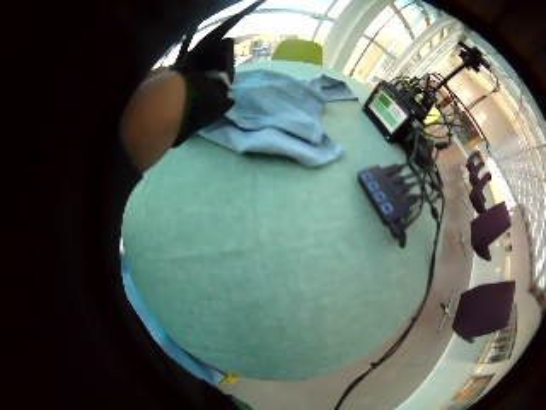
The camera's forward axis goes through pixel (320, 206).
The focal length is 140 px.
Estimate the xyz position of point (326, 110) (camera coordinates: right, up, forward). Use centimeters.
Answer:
(1.5, 21.4, 26.3)

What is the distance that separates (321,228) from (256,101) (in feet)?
0.718

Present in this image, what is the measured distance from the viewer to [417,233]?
0.220 m

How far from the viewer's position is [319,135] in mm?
199

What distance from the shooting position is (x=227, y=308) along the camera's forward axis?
0.342ft

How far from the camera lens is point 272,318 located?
11.5 cm

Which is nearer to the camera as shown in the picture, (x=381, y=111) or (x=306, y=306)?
(x=306, y=306)

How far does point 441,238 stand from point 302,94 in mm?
432

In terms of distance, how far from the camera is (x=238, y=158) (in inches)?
6.59

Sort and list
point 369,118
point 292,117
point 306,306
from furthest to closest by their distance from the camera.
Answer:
1. point 369,118
2. point 292,117
3. point 306,306

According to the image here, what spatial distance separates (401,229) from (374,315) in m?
0.125

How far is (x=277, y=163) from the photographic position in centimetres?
18.2

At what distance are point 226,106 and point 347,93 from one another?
1.107 ft

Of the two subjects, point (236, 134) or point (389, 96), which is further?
point (389, 96)

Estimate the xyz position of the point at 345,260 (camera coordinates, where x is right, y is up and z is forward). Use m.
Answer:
(0.031, -0.066, 0.164)

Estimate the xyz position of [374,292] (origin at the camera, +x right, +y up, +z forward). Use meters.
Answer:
(0.074, -0.118, 0.159)

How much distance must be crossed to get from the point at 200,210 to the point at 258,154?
110 mm

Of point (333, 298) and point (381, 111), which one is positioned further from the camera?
point (381, 111)

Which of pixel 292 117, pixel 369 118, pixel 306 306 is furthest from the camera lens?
pixel 369 118

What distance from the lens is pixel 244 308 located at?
0.111m

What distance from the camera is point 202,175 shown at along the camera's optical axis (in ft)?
0.475

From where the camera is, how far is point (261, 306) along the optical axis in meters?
0.118

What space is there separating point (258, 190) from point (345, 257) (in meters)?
0.136
